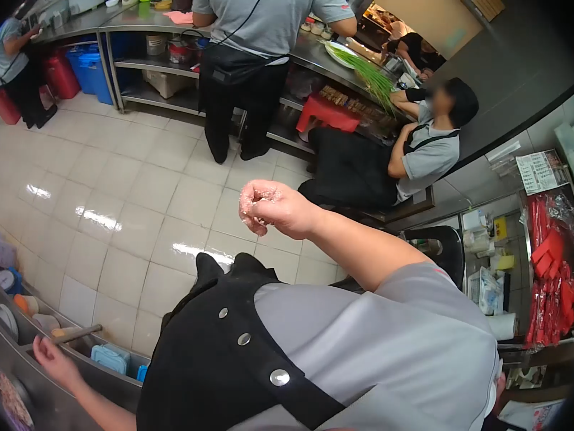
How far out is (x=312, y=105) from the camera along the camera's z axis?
116.2 cm

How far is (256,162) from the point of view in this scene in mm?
1560

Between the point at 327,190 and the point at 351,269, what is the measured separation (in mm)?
824

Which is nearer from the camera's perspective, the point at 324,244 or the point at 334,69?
the point at 324,244

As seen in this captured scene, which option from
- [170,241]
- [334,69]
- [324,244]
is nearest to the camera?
[324,244]

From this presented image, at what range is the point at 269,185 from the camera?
1.053 ft

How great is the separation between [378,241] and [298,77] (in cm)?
105.5

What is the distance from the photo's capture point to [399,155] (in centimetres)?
90.6

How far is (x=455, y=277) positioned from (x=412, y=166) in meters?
0.635

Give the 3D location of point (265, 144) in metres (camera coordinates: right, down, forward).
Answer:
(-0.141, -0.472, 1.414)

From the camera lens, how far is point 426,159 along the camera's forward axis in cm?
77.6

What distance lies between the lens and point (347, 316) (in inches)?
6.97

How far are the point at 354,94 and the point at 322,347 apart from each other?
1219 mm

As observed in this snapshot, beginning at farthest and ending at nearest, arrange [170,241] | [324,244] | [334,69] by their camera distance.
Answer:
1. [170,241]
2. [334,69]
3. [324,244]

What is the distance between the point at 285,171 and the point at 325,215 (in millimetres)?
1289

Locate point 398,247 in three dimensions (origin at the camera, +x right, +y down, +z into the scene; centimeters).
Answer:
(18.4, 5.1, 32.7)

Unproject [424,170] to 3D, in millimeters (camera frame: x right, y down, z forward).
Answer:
(593, -197, 800)

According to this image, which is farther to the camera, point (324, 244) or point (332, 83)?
point (332, 83)

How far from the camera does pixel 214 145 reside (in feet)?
4.061

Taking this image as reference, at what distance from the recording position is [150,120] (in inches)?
51.90

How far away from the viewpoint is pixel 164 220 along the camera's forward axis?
1.173 m

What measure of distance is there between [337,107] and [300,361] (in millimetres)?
1263
